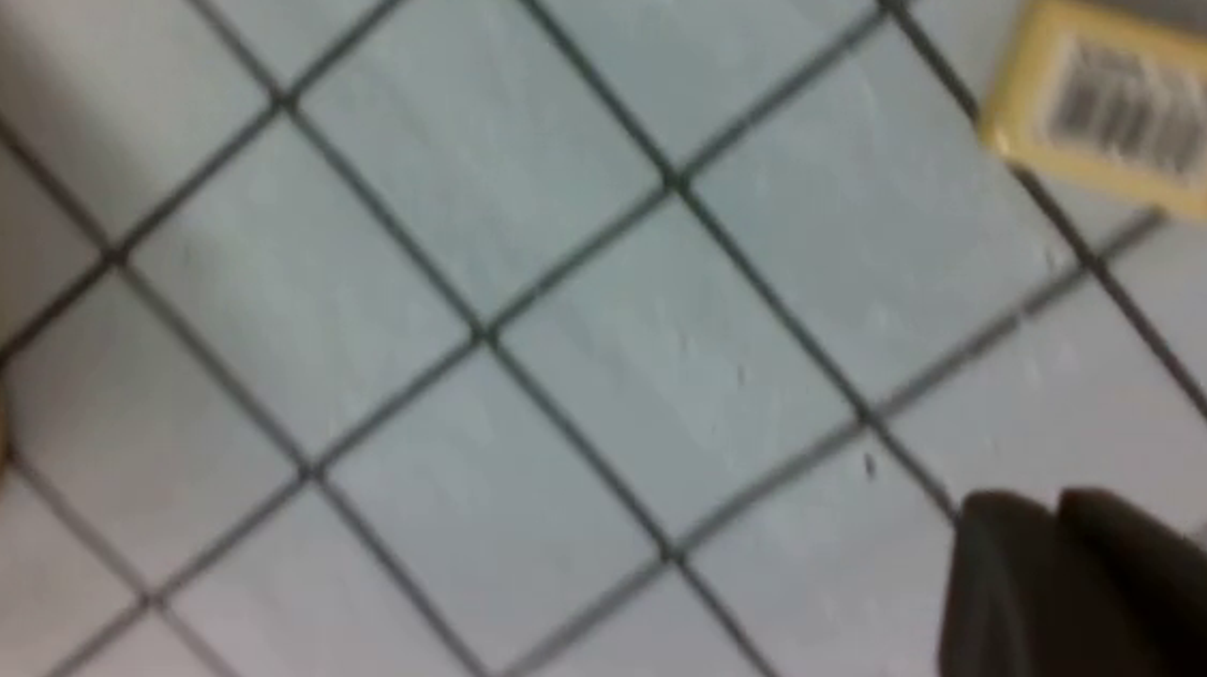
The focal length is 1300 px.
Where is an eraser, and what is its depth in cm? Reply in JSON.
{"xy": [1109, 110], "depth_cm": 20.0}
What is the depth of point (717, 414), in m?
0.226
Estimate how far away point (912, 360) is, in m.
0.219
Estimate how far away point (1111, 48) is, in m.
0.200
